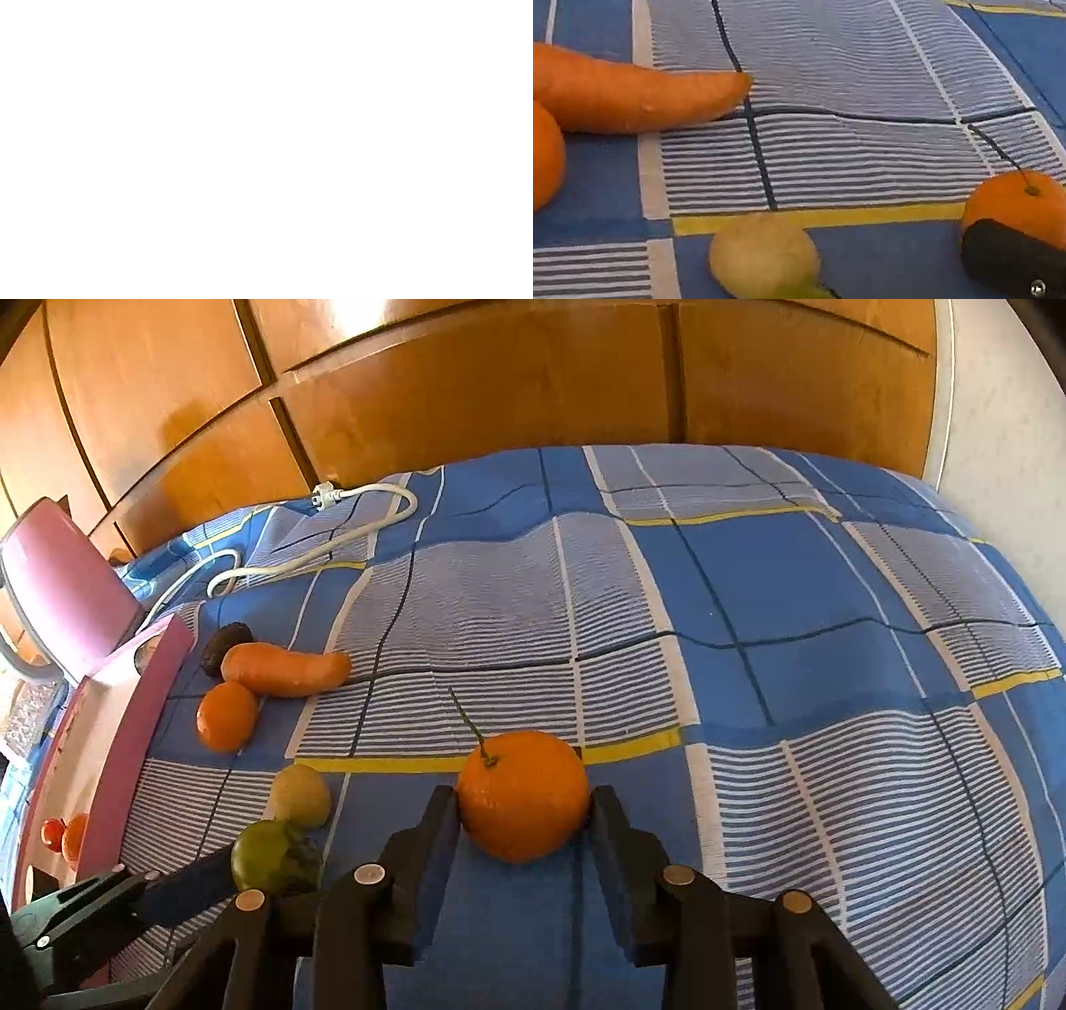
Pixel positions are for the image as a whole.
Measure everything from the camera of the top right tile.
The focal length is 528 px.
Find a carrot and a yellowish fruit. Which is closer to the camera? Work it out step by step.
Carrot: at (601, 87), depth ~ 15.7 cm
Yellowish fruit: at (762, 254), depth ~ 13.3 cm
Comparison: 13.3 < 15.7
Answer: yellowish fruit
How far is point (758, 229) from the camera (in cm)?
13.7
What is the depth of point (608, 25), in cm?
20.1
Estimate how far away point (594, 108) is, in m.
0.156
